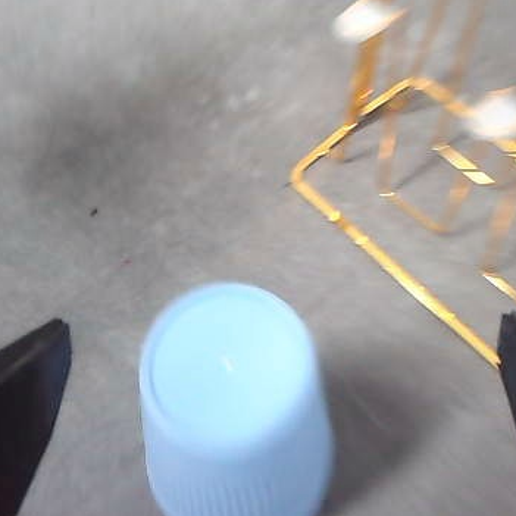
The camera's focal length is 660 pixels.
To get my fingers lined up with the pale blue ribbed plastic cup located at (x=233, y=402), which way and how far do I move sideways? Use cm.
Estimate: 1.7 cm left.

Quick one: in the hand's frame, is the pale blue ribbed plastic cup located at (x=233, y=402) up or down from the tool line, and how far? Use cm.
Move 6.8 cm down.

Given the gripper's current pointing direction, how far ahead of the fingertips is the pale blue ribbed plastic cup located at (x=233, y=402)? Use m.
0.065 m or so.

